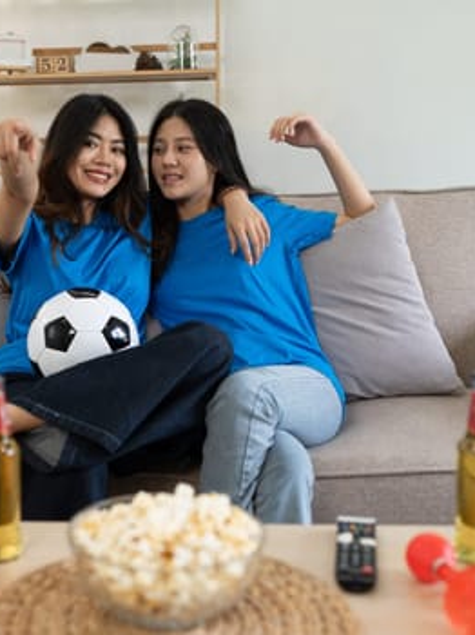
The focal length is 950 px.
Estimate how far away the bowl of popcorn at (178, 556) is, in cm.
84.2
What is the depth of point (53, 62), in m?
3.084
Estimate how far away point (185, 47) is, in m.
3.031
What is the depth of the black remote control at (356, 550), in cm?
103.3
